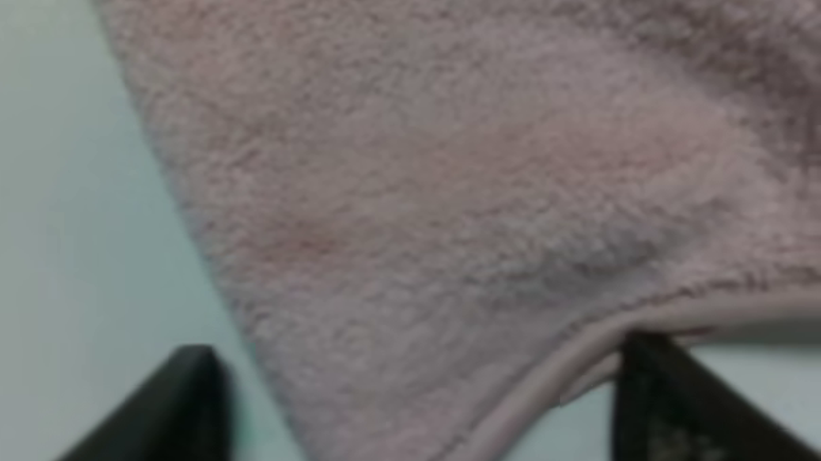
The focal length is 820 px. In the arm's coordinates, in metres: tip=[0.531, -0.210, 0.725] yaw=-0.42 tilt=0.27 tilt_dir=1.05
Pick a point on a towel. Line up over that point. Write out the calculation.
Towel: pixel (481, 118)
Where the gripper would land: (414, 405)
Gap right in the image ≈ 0.009 m
Gap up in the image ≈ 0.041 m
Image right, in the arm's axes = (cos(yaw), sin(yaw)) = (cos(-0.42), sin(-0.42)) = (0.913, -0.408)
Image up, in the arm's axes = (-sin(yaw), cos(yaw)) = (0.408, 0.913)
Move = gap right · image right + gap up · image up = 0.009 · (0.913, -0.408) + 0.041 · (0.408, 0.913) = (0.025, 0.034) m
New position = tip + move = (0.531, -0.210) + (0.025, 0.034) = (0.556, -0.176) m
Distance to move = √(0.025² + 0.034²) = 0.042 m
Lined up before moving (within 0.02 m)? 0.042 ≥ 0.02, so no
